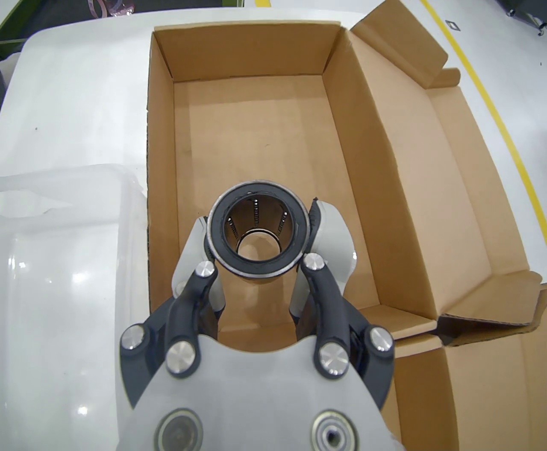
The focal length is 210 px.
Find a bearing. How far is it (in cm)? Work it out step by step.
Pixel: (261, 267)
Edges: (257, 180), (257, 279)
Size in pixels = 279 - 180 = 99 px
True size ≈ 5.2 cm
Depth = focal length × true size / size in pixels = 210 × 5.2 / 99 = 11.0 cm
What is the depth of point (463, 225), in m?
0.231
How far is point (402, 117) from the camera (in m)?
0.215
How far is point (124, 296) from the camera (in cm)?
11.3
